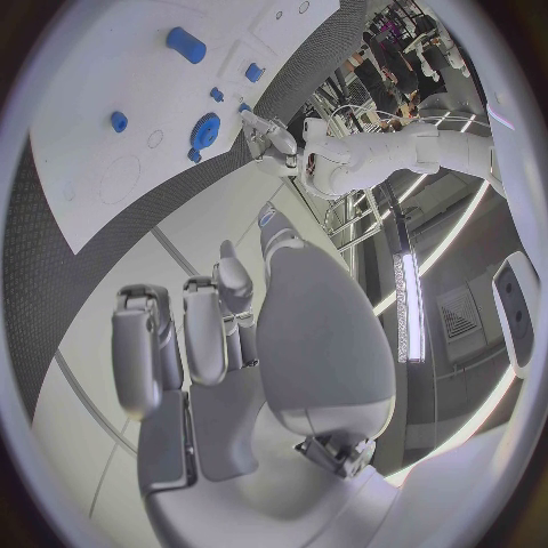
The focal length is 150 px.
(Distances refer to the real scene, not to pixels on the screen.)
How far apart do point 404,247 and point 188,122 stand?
2.610 ft

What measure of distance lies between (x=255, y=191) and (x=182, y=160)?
3.444 feet

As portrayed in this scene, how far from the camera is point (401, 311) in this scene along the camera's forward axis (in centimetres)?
46.3

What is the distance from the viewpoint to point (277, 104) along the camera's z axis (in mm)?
354

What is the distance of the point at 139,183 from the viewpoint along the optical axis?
0.543 ft

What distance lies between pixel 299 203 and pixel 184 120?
1273 millimetres

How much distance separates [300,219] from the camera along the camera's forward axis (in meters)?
1.331

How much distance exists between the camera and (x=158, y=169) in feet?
0.605

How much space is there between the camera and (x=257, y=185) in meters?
1.209

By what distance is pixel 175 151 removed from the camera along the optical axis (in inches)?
7.52

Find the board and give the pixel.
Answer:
(127,170)

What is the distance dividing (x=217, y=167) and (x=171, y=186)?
0.178 meters

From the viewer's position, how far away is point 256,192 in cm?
121.2

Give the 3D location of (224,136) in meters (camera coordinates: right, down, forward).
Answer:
(-0.102, -0.251, 0.289)

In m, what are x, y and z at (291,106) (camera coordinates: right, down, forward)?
(0.084, -0.500, 0.442)
